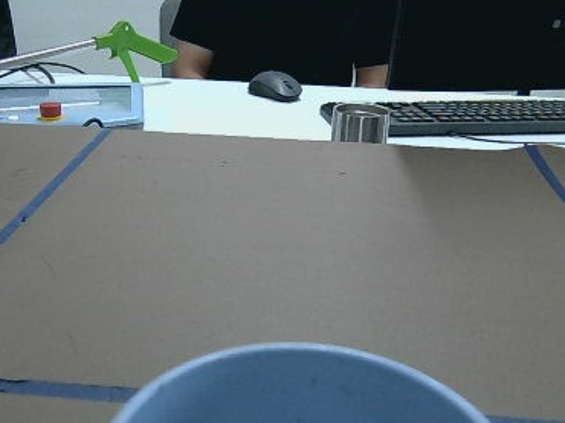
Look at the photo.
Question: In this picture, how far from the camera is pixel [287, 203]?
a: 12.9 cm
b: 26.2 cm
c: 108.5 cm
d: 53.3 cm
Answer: d

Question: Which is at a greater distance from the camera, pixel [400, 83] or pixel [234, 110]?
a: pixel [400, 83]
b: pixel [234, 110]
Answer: b

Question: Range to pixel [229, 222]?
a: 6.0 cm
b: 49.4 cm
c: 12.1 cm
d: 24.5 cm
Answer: b

